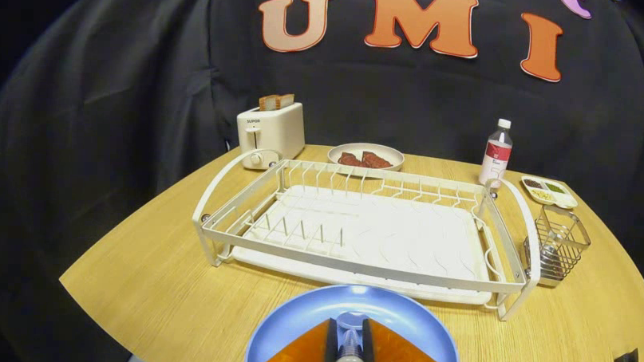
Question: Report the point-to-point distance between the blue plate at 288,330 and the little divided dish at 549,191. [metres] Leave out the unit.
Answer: 0.71

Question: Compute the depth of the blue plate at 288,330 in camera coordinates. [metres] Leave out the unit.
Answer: 0.21

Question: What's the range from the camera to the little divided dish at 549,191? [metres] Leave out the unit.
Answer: 0.49

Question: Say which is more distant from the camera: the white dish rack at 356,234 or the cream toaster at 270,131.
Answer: cream toaster

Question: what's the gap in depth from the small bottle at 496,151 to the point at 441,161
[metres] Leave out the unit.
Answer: 0.23

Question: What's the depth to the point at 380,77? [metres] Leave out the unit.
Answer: 0.75

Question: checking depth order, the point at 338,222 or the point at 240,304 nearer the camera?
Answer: point at 240,304

